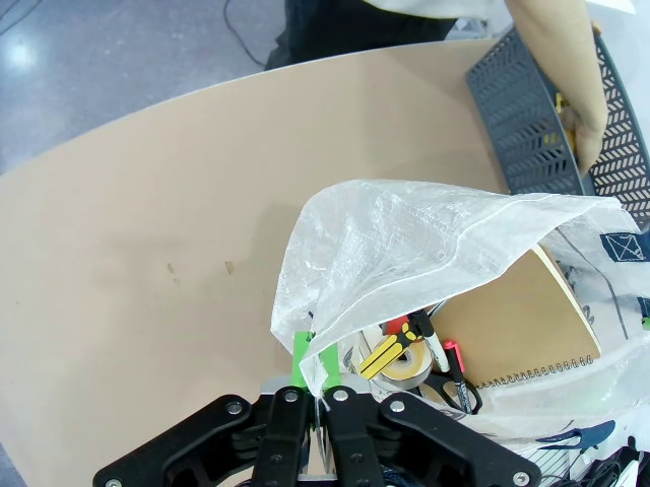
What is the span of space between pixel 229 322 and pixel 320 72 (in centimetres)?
30.1

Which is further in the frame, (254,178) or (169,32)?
(169,32)

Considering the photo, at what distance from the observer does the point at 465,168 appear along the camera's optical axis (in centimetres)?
44.1

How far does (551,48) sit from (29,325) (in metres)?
0.616

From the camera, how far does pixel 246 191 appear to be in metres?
0.369

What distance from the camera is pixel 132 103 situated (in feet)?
3.573

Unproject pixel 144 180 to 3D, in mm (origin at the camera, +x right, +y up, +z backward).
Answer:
(-195, 86, -341)

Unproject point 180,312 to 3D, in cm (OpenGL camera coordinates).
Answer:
(-15.3, -5.1, -34.6)

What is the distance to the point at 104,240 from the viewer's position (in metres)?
0.328

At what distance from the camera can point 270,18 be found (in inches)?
47.46

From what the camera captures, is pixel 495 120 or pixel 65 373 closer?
pixel 65 373

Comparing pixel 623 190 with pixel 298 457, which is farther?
pixel 623 190

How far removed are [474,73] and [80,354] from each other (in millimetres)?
587

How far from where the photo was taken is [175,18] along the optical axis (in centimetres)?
112.0

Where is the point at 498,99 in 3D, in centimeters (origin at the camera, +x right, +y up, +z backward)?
(21.2, 20.8, -40.5)

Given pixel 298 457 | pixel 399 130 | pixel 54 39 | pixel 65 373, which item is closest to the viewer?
pixel 298 457

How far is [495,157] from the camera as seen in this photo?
0.457 m

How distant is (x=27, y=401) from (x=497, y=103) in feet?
2.212

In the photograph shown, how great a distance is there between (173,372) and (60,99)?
129.9 centimetres

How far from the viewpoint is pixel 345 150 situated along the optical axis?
39.8 centimetres

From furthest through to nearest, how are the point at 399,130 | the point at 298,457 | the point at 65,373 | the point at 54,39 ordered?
the point at 54,39, the point at 399,130, the point at 65,373, the point at 298,457

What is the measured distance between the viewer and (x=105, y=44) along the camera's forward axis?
3.443 feet

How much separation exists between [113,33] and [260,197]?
52.45 inches
